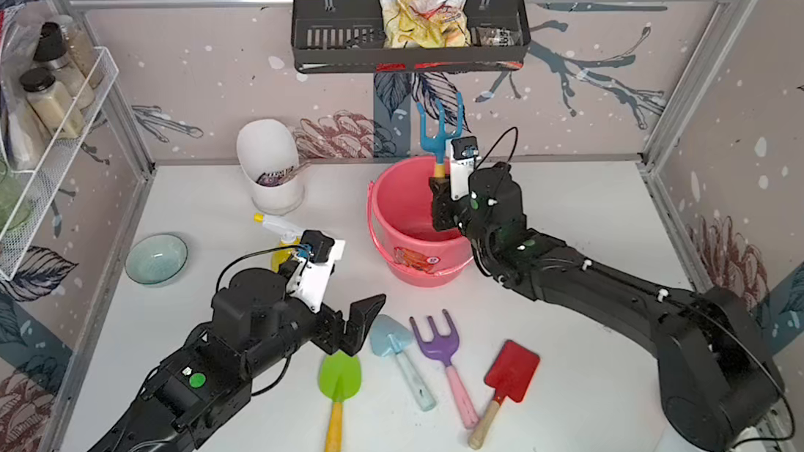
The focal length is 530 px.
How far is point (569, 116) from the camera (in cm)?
122.2
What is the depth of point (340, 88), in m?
1.16
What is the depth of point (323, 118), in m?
1.21
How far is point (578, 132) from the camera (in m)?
1.24
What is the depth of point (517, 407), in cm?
88.2
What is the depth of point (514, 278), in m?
0.67
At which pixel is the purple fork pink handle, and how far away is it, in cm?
(444, 346), 93.3 cm
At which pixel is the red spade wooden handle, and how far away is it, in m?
(511, 367), 0.913 m
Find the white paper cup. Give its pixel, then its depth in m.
(265, 146), 1.081 m
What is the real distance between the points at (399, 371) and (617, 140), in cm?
76.8
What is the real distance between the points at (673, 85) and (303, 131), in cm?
81.3
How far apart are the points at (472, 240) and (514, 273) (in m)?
0.09
